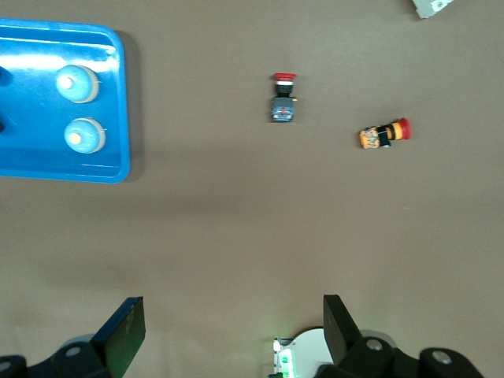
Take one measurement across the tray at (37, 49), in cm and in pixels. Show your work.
Actual size ≈ 26.4 cm
Opposite edges: (64, 23), (64, 179)
Size in the image = 179 - 23 = 156 px
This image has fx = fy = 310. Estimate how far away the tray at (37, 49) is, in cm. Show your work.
Depth = focal length · actual size / size in the image = 310 · 26.4 / 156 = 52.5 cm
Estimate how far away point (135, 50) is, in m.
0.516
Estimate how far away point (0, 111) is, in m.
0.555
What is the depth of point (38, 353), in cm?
73.1
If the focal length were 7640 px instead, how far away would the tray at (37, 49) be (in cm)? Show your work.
Depth = focal length · actual size / size in the image = 7640 · 26.4 / 156 = 1292.9 cm
